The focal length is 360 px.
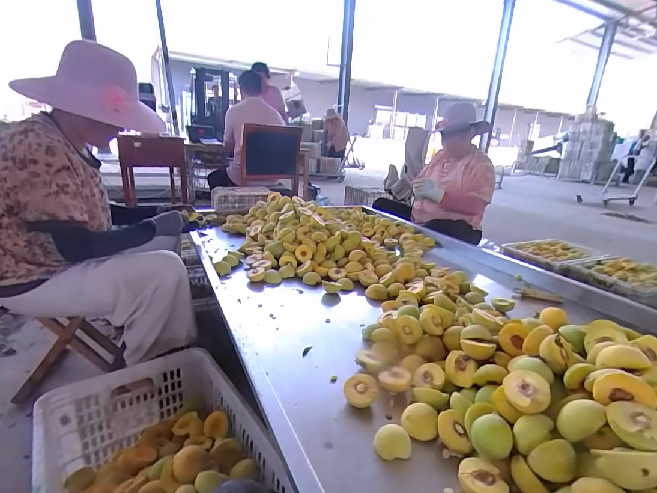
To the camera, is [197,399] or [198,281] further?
[198,281]

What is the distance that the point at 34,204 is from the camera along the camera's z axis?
885 millimetres

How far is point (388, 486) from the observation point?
48.8 centimetres

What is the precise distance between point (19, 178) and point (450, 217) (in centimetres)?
190.2

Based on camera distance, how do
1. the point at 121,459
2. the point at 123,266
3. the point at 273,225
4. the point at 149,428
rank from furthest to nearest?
the point at 273,225
the point at 123,266
the point at 149,428
the point at 121,459

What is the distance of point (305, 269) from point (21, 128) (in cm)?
83.0

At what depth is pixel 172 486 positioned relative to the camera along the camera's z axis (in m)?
0.661

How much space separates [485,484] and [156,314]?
0.908 metres

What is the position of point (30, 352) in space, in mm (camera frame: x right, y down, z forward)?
(-1127, 398, 1347)

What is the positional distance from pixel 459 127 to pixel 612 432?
1.817 m

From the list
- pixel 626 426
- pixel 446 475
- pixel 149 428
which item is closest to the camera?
pixel 626 426

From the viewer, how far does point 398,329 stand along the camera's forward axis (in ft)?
2.589

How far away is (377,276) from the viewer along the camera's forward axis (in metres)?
1.181

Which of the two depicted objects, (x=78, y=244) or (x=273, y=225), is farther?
(x=273, y=225)

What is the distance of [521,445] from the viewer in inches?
19.48

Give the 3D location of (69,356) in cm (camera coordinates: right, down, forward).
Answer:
(-90.3, 38.4, 124.1)

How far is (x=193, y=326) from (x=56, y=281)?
0.384 meters

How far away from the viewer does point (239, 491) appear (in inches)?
17.29

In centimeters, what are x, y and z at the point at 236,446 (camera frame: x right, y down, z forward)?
(-19.4, 42.1, 75.0)

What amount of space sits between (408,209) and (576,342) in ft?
5.525

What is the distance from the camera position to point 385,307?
97.1cm

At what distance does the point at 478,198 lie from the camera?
2005 mm
